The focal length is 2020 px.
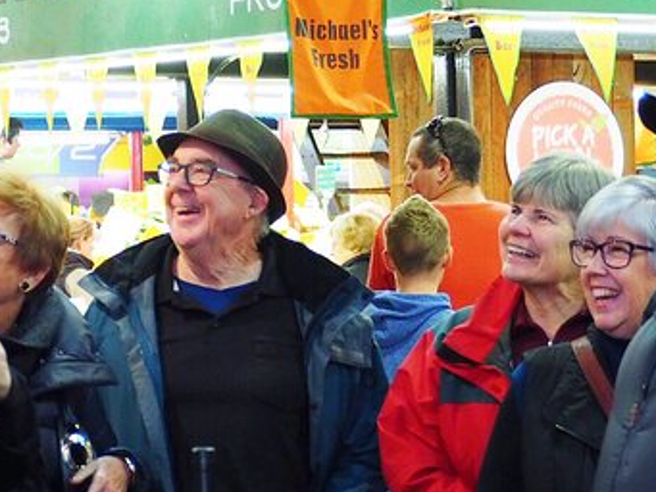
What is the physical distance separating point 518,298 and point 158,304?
2.93 ft

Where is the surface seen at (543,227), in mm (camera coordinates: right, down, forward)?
(520, -44, 4856)

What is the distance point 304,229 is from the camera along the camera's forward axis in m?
11.8

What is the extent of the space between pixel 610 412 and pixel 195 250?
132 cm

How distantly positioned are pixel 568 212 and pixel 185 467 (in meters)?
1.12

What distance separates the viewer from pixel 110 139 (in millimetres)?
18685

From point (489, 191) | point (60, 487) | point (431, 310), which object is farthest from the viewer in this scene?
point (489, 191)

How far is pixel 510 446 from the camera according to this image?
4.42 metres

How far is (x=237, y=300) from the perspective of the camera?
5.01 m

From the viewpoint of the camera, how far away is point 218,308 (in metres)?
5.01

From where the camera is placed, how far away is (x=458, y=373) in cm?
491

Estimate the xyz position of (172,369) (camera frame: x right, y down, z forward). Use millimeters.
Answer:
(-380, 303, 4927)

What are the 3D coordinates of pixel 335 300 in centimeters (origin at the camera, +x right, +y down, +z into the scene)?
(2, 14, 499)

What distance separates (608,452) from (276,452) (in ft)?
4.04

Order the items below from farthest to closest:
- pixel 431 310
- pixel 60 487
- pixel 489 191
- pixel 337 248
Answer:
pixel 489 191
pixel 337 248
pixel 431 310
pixel 60 487

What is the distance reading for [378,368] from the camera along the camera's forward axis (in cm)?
508

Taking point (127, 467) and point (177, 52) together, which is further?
point (177, 52)

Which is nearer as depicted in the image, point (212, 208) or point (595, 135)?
point (212, 208)

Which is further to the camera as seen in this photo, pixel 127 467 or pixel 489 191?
pixel 489 191

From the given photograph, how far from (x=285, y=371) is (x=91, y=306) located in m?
0.54

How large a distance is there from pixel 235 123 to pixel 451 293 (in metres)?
3.33

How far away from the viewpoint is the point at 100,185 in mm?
17228

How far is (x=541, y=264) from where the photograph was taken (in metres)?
4.85
